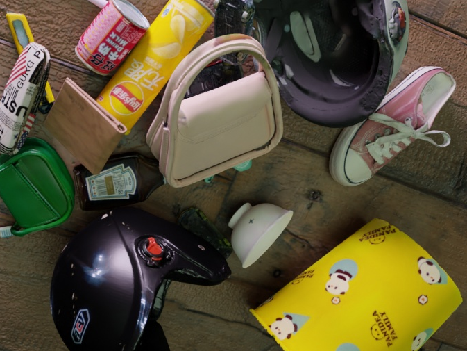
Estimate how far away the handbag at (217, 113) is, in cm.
86.9
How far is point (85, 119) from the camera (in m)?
0.901
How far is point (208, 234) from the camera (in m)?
1.017
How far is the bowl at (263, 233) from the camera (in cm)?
101.5
